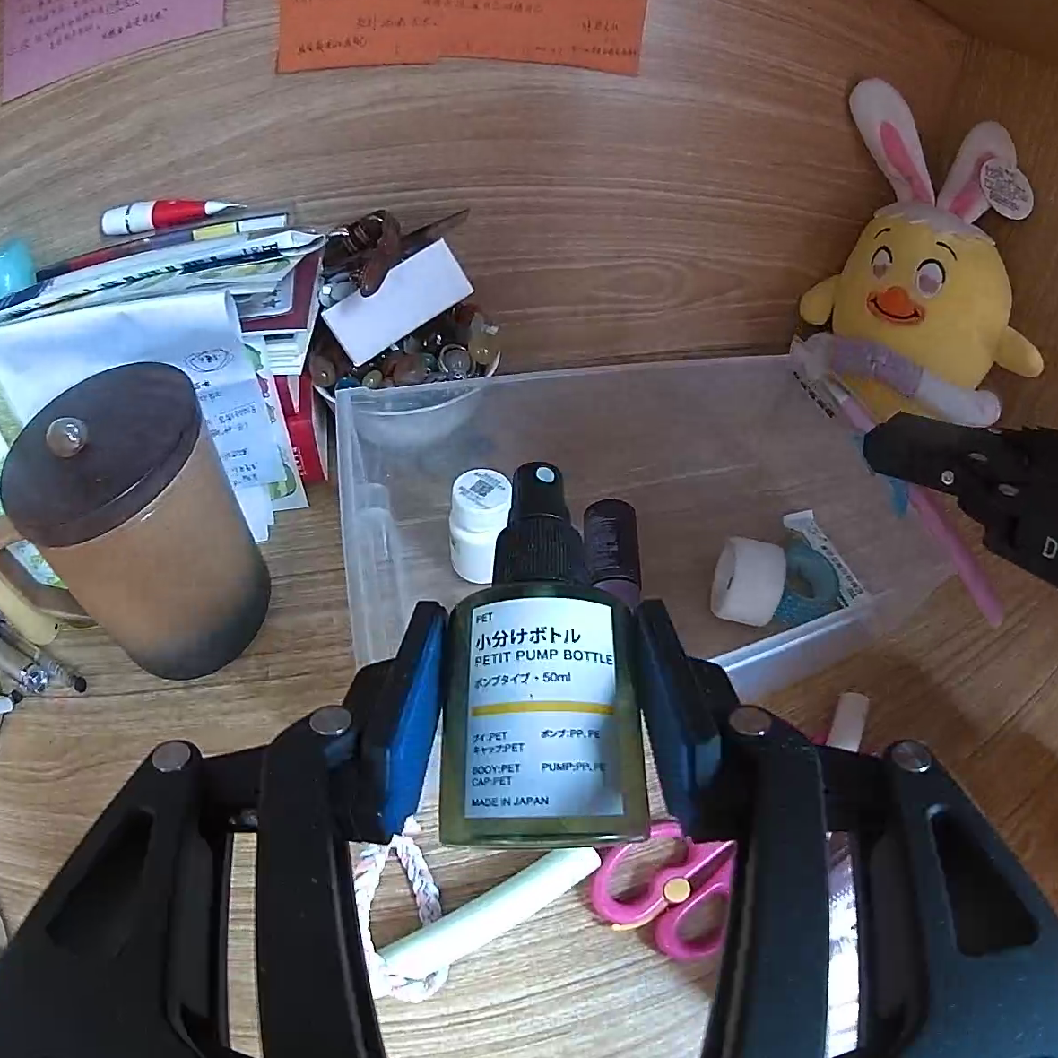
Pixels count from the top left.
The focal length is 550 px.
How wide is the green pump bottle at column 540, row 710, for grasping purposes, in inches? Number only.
1.4
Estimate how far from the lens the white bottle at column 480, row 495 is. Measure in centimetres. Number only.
22.5
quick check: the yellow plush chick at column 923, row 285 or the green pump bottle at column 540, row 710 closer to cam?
green pump bottle
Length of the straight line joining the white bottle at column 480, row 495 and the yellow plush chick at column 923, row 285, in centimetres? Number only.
33.6
